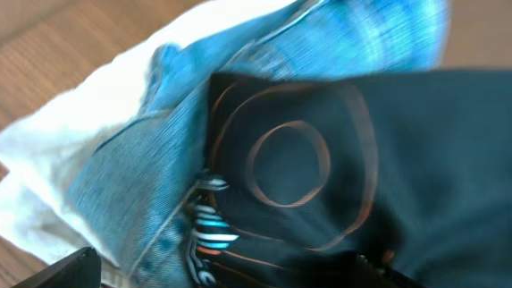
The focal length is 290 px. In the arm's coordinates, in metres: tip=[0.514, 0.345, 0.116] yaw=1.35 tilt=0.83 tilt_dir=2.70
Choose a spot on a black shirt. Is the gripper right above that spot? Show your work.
Black shirt: pixel (298, 170)
Spot straight below the gripper: (221, 264)
Gap right in the image ~ 0.020 m
Gap up in the image ~ 0.029 m
Image right, in the arm's axes = (cos(yaw), sin(yaw)) = (cos(1.35), sin(1.35)) = (0.219, 0.976)
Image up, in the arm's axes = (-sin(yaw), cos(yaw)) = (-0.976, 0.219)
Move = gap right * image right + gap up * image up = 0.020 * (0.219, 0.976) + 0.029 * (-0.976, 0.219) = (-0.024, 0.026) m
Target = tip + move = (0.514, 0.345) + (-0.024, 0.026) = (0.490, 0.371) m
Distance to move = sqrt((-0.024)**2 + 0.026**2) = 0.035 m
Lined up (within 0.02 m)? 0.035 >= 0.02, so no
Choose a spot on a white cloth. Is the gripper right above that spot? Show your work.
White cloth: pixel (56, 153)
Spot straight below the gripper: (221, 264)
Gap right in the image ~ -0.078 m
Gap up in the image ~ 0.057 m
Image right, in the arm's axes = (cos(yaw), sin(yaw)) = (cos(1.35), sin(1.35)) = (0.219, 0.976)
Image up, in the arm's axes = (-sin(yaw), cos(yaw)) = (-0.976, 0.219)
Move = gap right * image right + gap up * image up = -0.078 * (0.219, 0.976) + 0.057 * (-0.976, 0.219) = (-0.073, -0.064) m
Target = tip + move = (0.514, 0.345) + (-0.073, -0.064) = (0.441, 0.281) m
Distance to move = sqrt((-0.073)**2 + (-0.064)**2) = 0.097 m
Lined up (within 0.02 m)? 0.097 >= 0.02, so no
